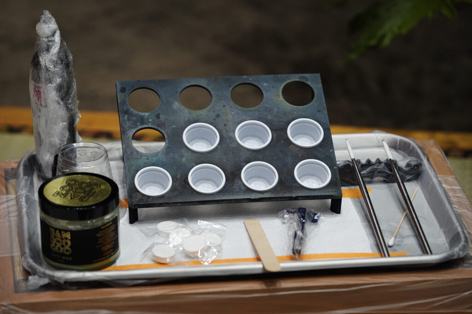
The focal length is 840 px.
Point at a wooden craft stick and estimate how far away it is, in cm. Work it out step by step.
Location: (262, 245)
Opposite edges: (249, 219), (275, 271)
Apparent size = sqrt((275 - 249)^2 + (271 - 219)^2) = 58 px
Actual size ≈ 6.3 cm
Depth = focal length * actual size / apparent size = 840 * 6.3 / 58 = 91.2 cm
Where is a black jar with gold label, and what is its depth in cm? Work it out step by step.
Location: (79, 221)
Opposite edges: (77, 172), (82, 270)
Apparent size = sqrt((82 - 77)^2 + (270 - 172)^2) = 98 px
Actual size ≈ 9.9 cm
Depth = focal length * actual size / apparent size = 840 * 9.9 / 98 = 84.9 cm
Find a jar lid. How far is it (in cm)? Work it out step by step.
Location: (78, 196)
Opposite edges: (39, 197), (117, 194)
Apparent size = sqrt((117 - 39)^2 + (197 - 194)^2) = 78 px
Actual size ≈ 7.8 cm
Depth = focal length * actual size / apparent size = 840 * 7.8 / 78 = 84.0 cm
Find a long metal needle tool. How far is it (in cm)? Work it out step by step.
Location: (368, 204)
Opposite edges: (346, 139), (386, 256)
Apparent size = sqrt((386 - 346)^2 + (256 - 139)^2) = 124 px
Actual size ≈ 14.1 cm
Depth = focal length * actual size / apparent size = 840 * 14.1 / 124 = 95.5 cm
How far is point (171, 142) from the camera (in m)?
0.990
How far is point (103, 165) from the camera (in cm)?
94.5
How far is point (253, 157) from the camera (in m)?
0.987
